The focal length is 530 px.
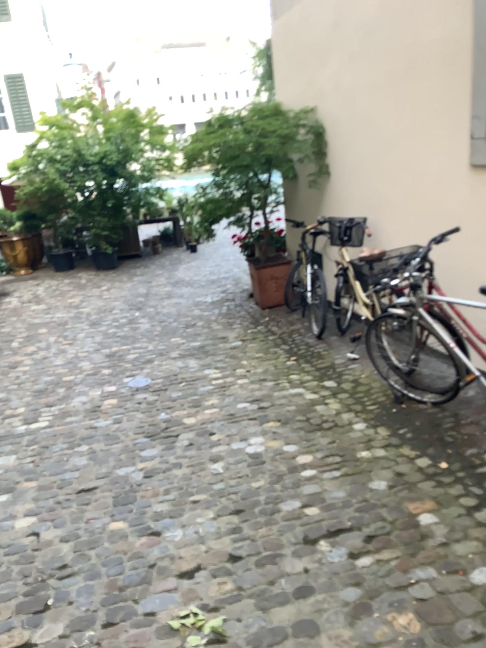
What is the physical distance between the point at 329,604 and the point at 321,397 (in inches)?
76.4

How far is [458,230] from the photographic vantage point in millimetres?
3521

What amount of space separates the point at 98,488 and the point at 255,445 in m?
0.93

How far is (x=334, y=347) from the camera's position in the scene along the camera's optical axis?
16.0ft

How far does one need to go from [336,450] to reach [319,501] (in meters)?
0.52

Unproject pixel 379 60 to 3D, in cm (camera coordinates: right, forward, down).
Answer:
(107, 412, -199)

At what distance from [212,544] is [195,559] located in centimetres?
11

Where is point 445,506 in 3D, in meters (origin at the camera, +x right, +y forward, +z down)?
(0.93, 2.41, 0.86)

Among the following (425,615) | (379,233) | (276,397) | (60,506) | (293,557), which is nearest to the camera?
(425,615)

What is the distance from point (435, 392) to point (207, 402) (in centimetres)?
159

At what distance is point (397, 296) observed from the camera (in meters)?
3.28

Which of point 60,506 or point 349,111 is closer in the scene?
point 60,506

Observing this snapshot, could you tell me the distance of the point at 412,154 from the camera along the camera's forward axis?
3883mm

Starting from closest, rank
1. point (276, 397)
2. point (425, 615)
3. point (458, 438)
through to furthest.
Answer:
point (425, 615) → point (458, 438) → point (276, 397)

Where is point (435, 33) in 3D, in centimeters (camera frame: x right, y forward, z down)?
(125, 344, -184)

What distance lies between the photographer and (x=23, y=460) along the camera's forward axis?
128 inches

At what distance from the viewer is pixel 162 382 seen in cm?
437

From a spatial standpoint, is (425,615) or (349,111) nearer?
(425,615)

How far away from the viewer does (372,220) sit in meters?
4.70

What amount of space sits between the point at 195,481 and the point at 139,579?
0.74 m

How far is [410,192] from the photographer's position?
13.2 feet

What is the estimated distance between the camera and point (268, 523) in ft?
7.94
